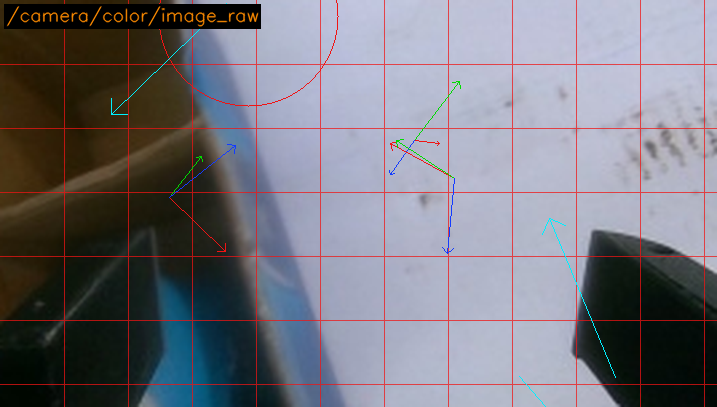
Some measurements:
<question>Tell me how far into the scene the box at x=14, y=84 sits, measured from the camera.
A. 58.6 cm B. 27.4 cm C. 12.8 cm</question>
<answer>B</answer>
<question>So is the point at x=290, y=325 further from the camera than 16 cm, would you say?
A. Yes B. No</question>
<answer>A</answer>
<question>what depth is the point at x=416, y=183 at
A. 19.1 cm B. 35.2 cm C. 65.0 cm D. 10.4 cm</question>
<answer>B</answer>
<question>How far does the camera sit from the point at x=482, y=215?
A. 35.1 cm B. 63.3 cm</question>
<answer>A</answer>
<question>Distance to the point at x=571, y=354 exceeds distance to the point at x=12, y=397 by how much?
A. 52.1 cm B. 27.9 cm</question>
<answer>B</answer>
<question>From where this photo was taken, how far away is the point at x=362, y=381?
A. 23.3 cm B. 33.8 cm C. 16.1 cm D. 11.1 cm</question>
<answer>B</answer>
